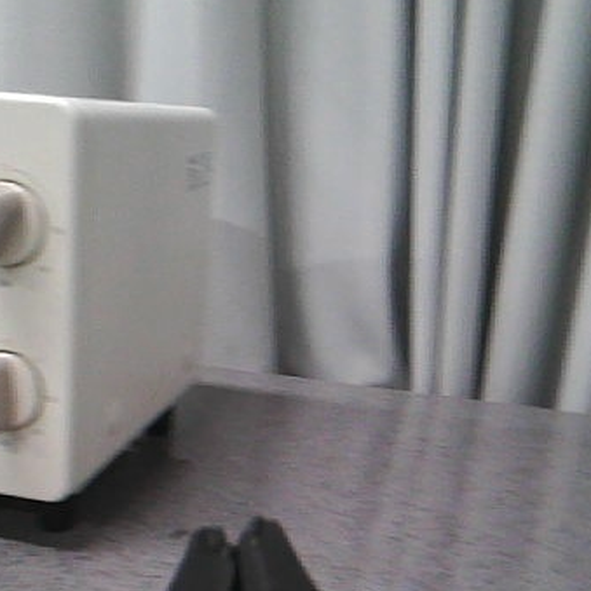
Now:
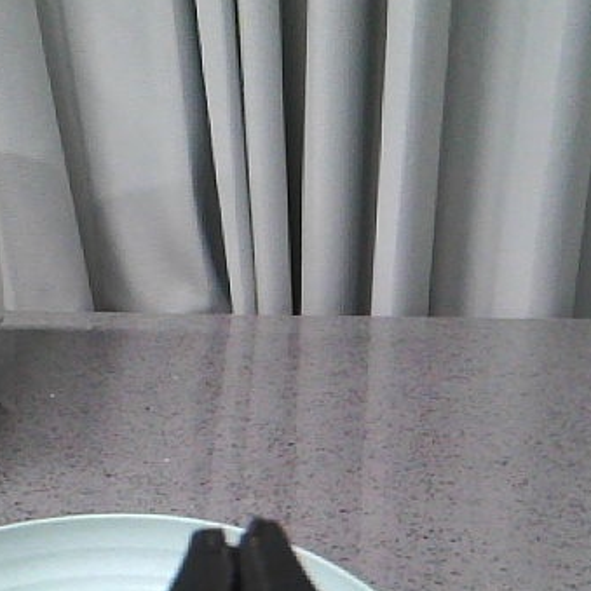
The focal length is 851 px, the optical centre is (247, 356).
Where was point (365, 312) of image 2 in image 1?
[552, 405]
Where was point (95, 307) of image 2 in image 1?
[278, 370]
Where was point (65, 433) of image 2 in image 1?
[248, 498]
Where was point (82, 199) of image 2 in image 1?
[279, 266]
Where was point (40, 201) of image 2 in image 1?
[242, 266]
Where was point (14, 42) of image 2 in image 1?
[236, 119]
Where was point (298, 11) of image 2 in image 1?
[514, 102]
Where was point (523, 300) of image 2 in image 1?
out of view
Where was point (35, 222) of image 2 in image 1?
[234, 285]
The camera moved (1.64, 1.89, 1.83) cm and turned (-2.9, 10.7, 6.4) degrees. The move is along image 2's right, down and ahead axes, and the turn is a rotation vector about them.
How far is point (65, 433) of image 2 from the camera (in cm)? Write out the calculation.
Same point in image 1: (248, 498)
Lens distortion: small
Without the rotation = (248, 498) rotated by (2.9, -10.7, -6.4) degrees = (102, 464)
Parallax in x = 102 − 65 = 37 px
Pixels from centre = 102 − 247 = -145 px
Depth = (focal length × move right − pixels from centre × move ahead) / parallax = (851 × 1.64 − (-145) × 1.83) / 37 = (1395.64 − (-265.35)) / 37 = 1660.99 / 37 = 44.9 cm
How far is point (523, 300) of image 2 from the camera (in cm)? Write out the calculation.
Same point in image 1: out of view, so can't triangulate
Depth ≈ 68.1 cm
